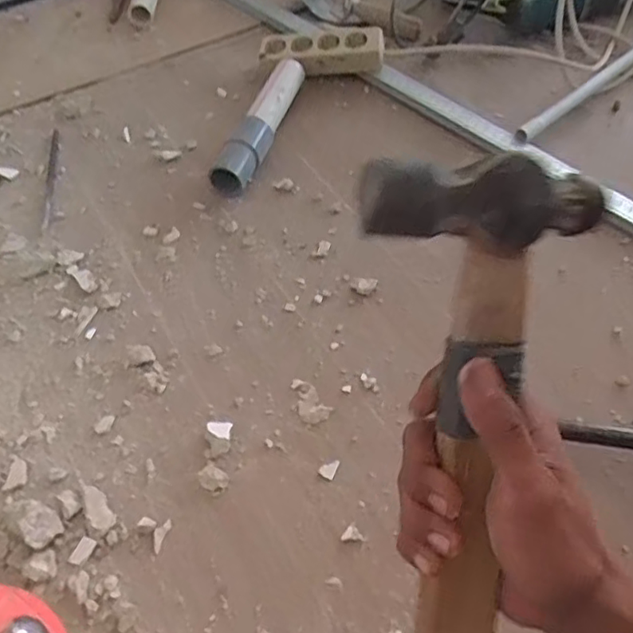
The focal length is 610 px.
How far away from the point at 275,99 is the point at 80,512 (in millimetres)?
630

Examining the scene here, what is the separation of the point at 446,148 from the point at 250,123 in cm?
31.0

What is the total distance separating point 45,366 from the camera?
2.288 feet

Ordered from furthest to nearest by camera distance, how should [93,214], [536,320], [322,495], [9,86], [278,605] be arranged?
[9,86] > [93,214] > [536,320] > [322,495] > [278,605]

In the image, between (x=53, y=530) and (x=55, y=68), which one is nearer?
(x=53, y=530)

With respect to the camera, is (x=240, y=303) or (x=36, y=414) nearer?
(x=36, y=414)

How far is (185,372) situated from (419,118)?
53.9cm

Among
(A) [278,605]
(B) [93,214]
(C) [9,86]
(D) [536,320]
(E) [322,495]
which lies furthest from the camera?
(C) [9,86]

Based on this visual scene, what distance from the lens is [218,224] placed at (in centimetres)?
82.0

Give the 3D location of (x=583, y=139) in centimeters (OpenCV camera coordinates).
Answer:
(42.6, -28.2, 97.6)

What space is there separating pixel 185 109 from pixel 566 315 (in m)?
0.648

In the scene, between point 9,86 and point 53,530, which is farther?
point 9,86

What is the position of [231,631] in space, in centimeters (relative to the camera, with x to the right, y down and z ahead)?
(-7.4, 27.6, 53.4)

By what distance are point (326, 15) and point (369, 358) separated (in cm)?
67.6

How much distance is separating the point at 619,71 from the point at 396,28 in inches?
14.31

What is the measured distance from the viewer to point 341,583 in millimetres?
558

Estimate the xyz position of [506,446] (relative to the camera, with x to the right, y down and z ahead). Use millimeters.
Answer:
(79, 54, 255)

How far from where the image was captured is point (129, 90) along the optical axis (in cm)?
99.6

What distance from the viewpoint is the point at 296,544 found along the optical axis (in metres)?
0.580

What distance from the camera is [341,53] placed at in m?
0.965

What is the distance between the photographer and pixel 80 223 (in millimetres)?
828

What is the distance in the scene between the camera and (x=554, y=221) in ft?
0.880

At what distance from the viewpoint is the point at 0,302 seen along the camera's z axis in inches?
29.51
